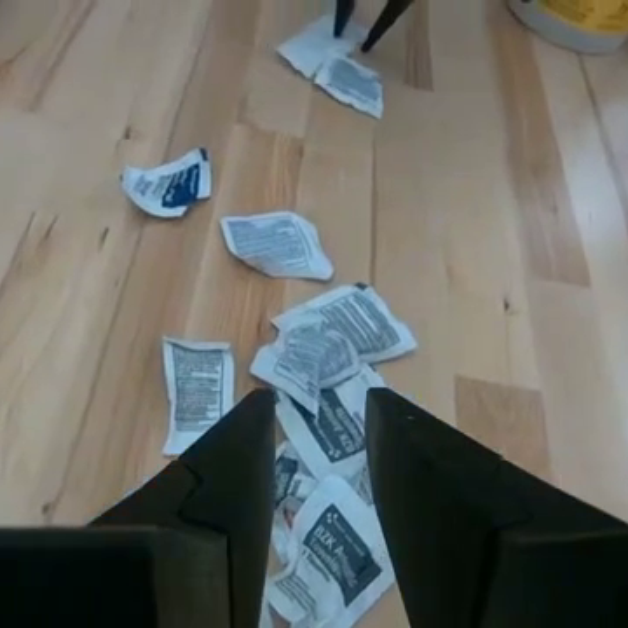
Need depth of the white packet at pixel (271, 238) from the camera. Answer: About 11.4in
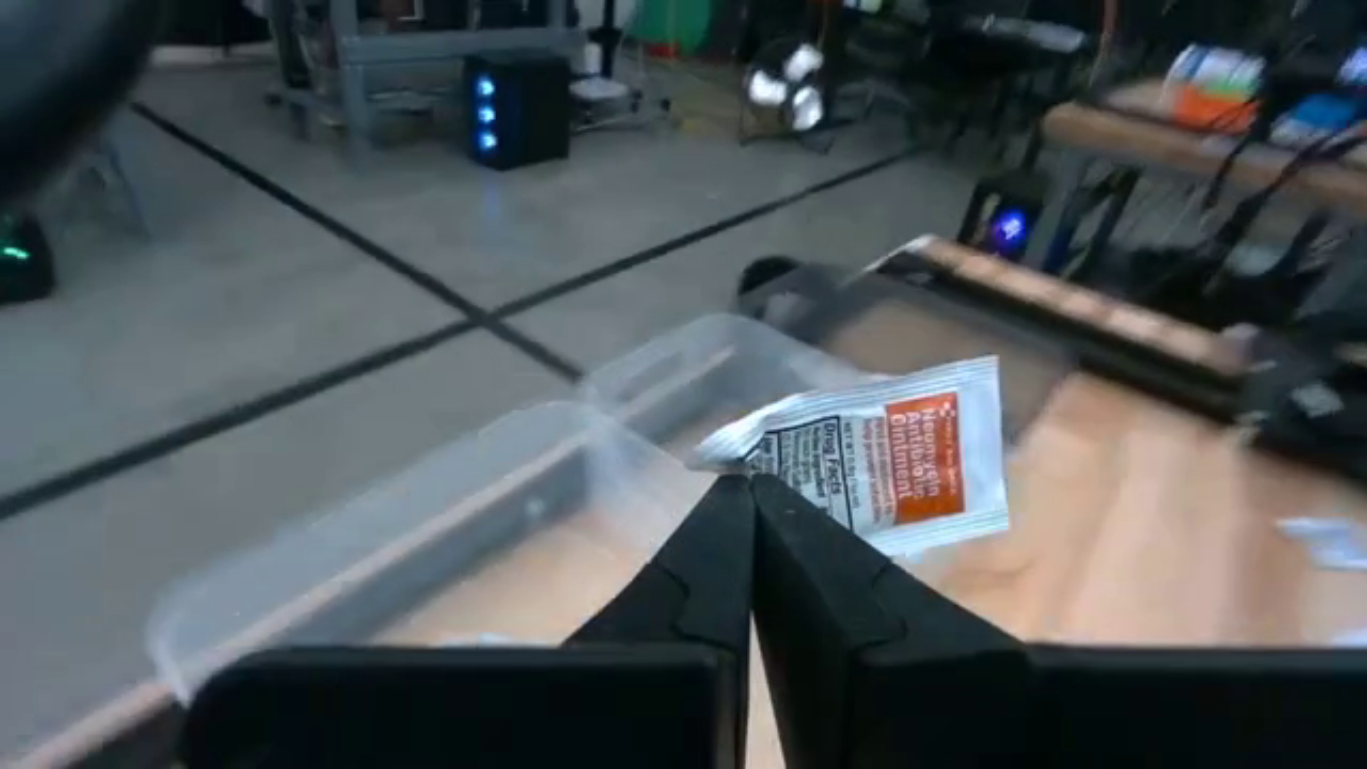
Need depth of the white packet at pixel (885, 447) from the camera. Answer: About 5.2in
